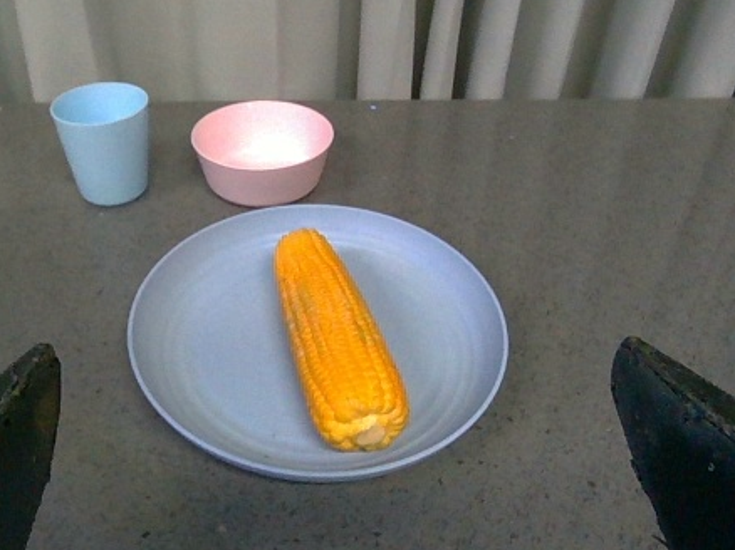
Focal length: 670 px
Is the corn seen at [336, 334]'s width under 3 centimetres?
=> No
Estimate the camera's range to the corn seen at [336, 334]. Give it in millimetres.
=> Approximately 356 millimetres
